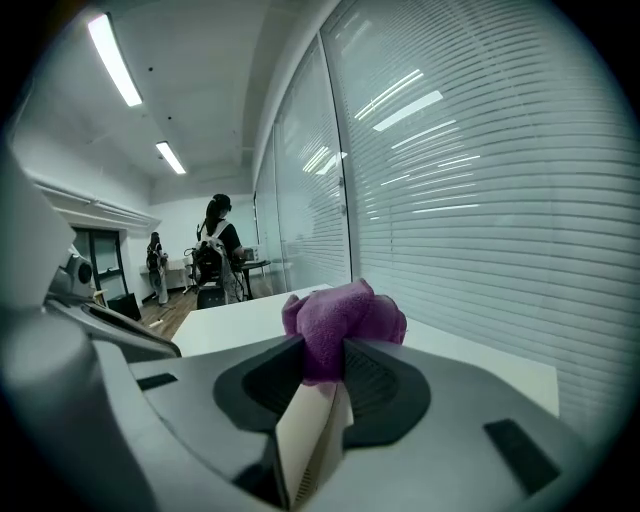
The point at (420, 194) — depth?
1: 30.4 cm
2: 3.9 cm
3: 15.3 cm
4: 7.7 cm
1
So how far away from us is the point at (329, 209) in this picture?
1: 16.6 cm
2: 41.2 cm
3: 64.8 cm
4: 26.1 cm
3
Is the point at (301, 277) nearer the camera than the purple cloth seen at (341, 322), or is it the reverse?
1: the purple cloth seen at (341, 322)
2: the point at (301, 277)
1
